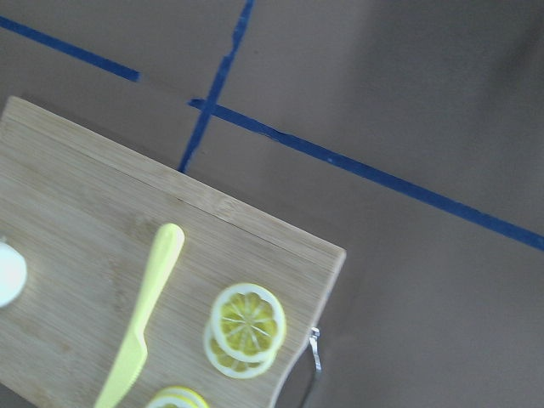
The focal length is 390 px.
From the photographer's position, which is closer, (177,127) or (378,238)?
(378,238)

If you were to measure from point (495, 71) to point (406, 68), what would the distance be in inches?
2.50

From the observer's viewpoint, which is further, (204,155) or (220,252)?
(204,155)

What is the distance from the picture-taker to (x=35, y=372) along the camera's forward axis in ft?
1.13

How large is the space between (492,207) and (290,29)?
0.21 meters

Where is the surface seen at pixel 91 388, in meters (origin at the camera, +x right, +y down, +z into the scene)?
(-0.154, 0.158, 0.332)

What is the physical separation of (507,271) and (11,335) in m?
0.42

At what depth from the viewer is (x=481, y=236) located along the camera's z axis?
292 millimetres

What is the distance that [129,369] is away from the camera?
0.32 meters

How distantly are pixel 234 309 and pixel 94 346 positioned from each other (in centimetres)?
13.1

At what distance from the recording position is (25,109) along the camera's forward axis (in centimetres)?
35.8

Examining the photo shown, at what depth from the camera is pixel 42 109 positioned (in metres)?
0.35

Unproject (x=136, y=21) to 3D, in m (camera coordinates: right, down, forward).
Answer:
(-0.123, -0.163, 0.354)

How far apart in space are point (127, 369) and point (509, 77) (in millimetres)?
375

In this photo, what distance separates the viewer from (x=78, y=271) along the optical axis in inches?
13.45

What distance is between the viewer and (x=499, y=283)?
289 mm

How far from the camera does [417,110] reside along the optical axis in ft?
0.99

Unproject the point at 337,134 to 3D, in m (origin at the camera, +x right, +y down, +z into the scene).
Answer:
(0.051, -0.054, 0.314)

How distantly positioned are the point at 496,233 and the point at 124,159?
302 mm

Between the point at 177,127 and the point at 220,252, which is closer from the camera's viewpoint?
the point at 220,252

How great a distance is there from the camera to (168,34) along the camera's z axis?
1.136ft
